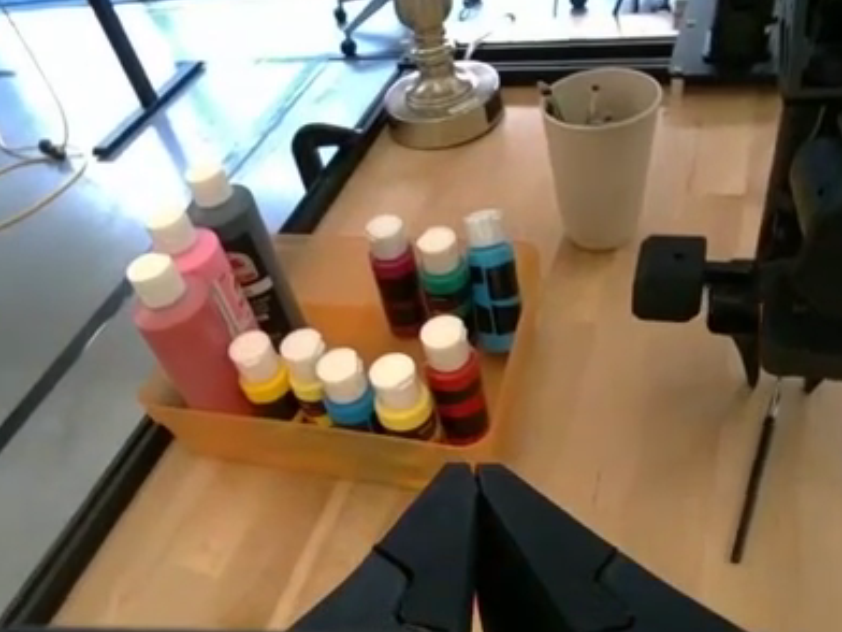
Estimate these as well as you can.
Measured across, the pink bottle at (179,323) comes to 46 millimeters.
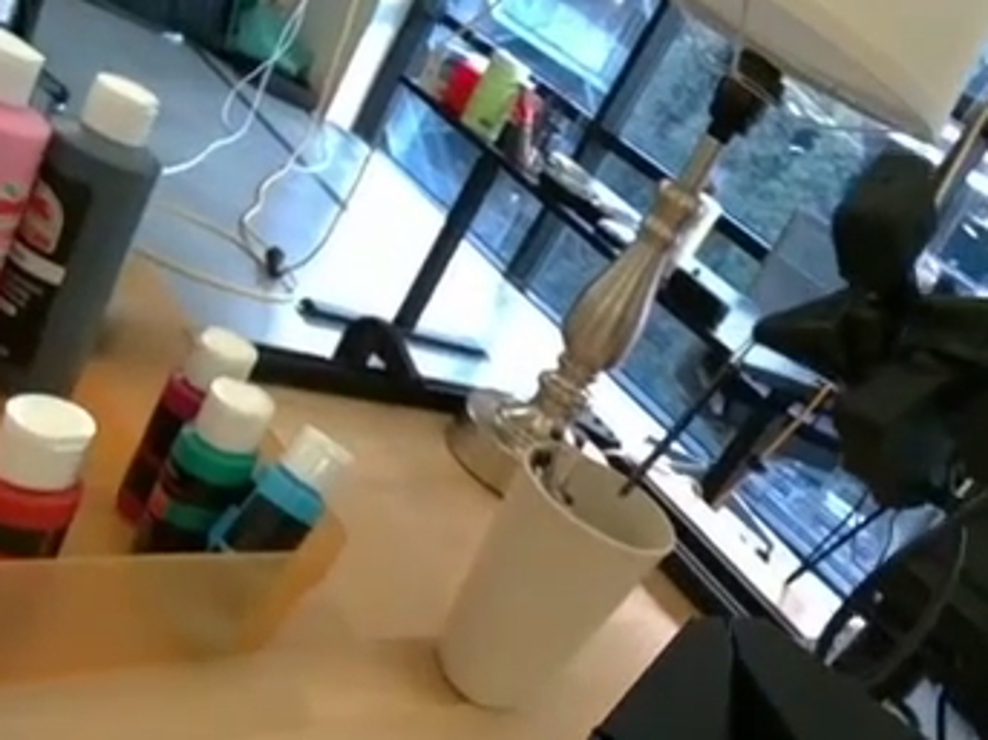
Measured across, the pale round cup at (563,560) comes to 70 millimeters.
